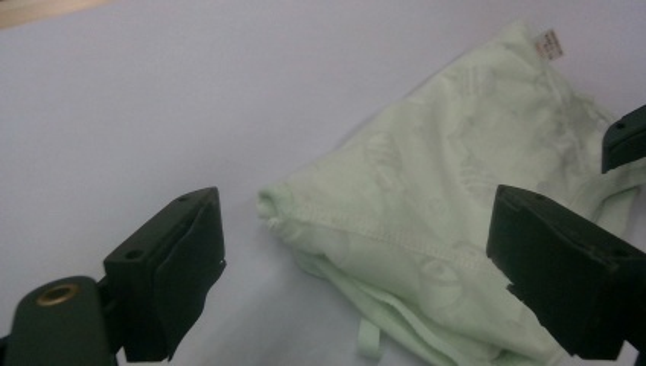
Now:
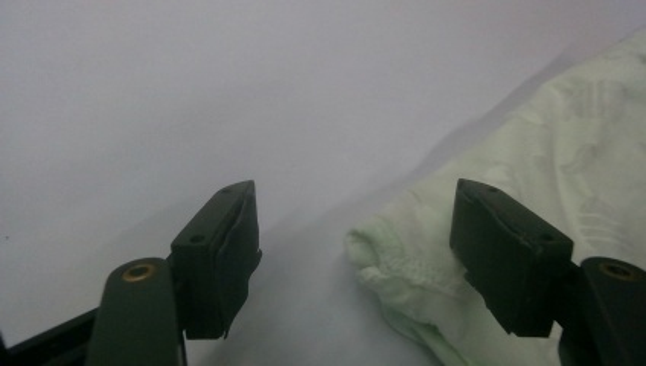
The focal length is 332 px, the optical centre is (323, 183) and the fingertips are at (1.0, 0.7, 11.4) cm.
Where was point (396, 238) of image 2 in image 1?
[289, 191]
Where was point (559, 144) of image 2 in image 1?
[448, 118]
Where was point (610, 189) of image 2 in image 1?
[484, 148]
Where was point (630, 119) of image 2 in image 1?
[502, 93]
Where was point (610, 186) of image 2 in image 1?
[484, 146]
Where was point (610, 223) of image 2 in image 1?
[480, 172]
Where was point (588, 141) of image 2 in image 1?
[466, 113]
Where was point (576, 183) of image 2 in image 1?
[457, 146]
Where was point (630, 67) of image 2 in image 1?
[497, 53]
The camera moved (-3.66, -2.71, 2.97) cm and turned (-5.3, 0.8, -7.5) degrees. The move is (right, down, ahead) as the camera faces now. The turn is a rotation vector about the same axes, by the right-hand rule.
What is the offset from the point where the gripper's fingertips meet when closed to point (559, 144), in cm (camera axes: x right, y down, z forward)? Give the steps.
In image 1: (448, 118)
Lens distortion: small
With the camera's turn undone = (448, 118) rotated by (5.3, -0.8, 7.5) degrees = (455, 103)
Disparity in x = 455 − 559 = -104 px
Pixels from centre = 455 − 323 = 132 px
Depth = (focal length × move right − pixels from centre × move ahead) ÷ disparity = (332 × (-3.66) − 132 × 2.97) ÷ (-104) = (-1215.12 − 392.04) ÷ (-104) = -1607.16 ÷ (-104) = 15.5 cm
Right of the camera ≈ 11.2 cm
Down from the camera ≈ -1.9 cm
From the fingertips = (right, down, depth) − fingertips = (11.2, -1.9, 15.5) − (1.0, 0.7, 11.4) = (10.2, -2.6, 4.1) cm
Is that point where the fingertips would close? no
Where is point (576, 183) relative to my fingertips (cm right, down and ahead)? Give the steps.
In image 1: (457, 146)
Lens distortion: small
With the camera's turn undone = (457, 146) rotated by (5.3, -0.8, 7.5) degrees = (459, 133)
Disparity in x = 459 − 576 = -117 px
Pixels from centre = 459 − 323 = 136 px
Depth = (focal length × move right − pixels from centre × move ahead) ÷ disparity = (332 × (-3.66) − 136 × 2.97) ÷ (-117) = (-1215.12 − 403.92) ÷ (-117) = -1619.04 ÷ (-117) = 13.8 cm
Right of the camera ≈ 10.7 cm
Down from the camera ≈ 0.0 cm
From the fingertips = (right, down, depth) − fingertips = (10.7, 0.0, 13.8) − (1.0, 0.7, 11.4) = (9.7, -0.7, 2.4) cm
Is that point where the fingertips would close? no
